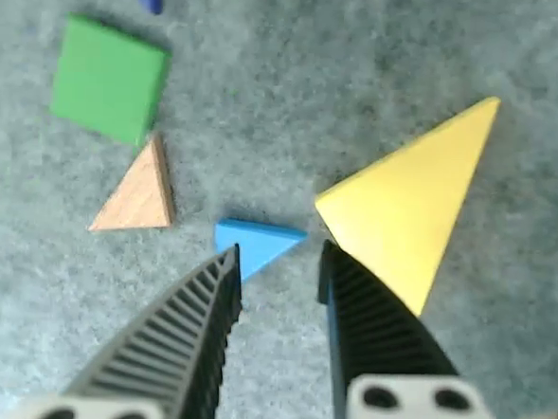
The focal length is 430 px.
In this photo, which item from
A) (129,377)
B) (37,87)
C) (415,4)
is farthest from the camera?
(37,87)

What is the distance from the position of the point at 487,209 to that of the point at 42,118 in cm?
16.5

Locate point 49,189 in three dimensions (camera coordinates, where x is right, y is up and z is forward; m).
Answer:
(-0.090, 0.008, 0.169)

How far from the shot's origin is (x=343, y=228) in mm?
153

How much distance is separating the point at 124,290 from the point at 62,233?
3.4 centimetres

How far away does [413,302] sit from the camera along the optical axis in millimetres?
160

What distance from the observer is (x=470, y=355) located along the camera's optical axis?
169 millimetres

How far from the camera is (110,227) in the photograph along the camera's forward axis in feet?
0.514

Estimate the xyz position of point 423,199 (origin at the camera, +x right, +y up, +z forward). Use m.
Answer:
(0.049, 0.003, 0.147)

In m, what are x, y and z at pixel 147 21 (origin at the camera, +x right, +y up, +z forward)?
(-0.044, 0.062, 0.142)

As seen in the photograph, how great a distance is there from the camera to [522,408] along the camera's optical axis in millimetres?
174

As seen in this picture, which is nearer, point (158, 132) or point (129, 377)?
point (129, 377)

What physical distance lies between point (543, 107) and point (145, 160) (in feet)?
0.433

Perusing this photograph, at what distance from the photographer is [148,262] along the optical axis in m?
0.170

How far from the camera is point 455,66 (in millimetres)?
137

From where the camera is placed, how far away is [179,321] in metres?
0.094

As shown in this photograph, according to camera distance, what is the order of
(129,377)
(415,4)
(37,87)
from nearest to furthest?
(129,377)
(415,4)
(37,87)

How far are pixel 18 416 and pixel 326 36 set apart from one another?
4.95 inches

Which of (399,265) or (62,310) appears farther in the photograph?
(62,310)

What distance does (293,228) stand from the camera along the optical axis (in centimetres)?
15.8

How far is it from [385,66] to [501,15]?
37 mm

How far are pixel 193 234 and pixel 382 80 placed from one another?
88 millimetres

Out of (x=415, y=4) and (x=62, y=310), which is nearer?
(x=415, y=4)
